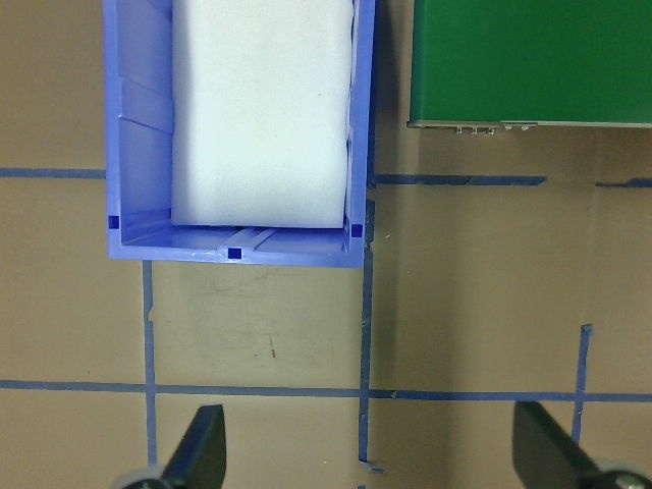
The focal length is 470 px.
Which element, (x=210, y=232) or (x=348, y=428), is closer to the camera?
(x=210, y=232)

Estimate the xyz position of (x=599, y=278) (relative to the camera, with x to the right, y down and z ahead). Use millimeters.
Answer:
(292, 36, 511)

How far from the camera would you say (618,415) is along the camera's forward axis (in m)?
0.531

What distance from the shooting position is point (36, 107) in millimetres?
500

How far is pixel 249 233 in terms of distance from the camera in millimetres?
455

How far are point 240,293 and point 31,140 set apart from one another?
27.9 cm

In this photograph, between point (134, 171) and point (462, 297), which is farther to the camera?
point (462, 297)

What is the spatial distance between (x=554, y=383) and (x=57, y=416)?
57.1 centimetres

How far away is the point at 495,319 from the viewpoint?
519 mm

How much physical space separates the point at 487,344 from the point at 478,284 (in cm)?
6.9

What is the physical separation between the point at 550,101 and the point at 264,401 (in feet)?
1.400

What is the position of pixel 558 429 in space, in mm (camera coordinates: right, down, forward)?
(60, 48, 123)

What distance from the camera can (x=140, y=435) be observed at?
54.8 cm

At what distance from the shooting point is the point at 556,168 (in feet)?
1.627

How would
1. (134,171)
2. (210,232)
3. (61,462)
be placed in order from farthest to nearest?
1. (61,462)
2. (210,232)
3. (134,171)

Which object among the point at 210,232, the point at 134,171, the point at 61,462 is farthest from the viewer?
the point at 61,462

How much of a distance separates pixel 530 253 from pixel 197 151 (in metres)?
0.365

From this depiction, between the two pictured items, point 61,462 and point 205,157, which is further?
point 61,462

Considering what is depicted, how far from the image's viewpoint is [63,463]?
55.6 centimetres

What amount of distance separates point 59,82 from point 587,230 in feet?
1.910

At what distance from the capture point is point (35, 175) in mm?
510

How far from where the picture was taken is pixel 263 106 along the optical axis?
0.463 meters

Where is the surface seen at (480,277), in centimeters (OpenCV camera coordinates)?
(16.4, 3.6, 51.3)
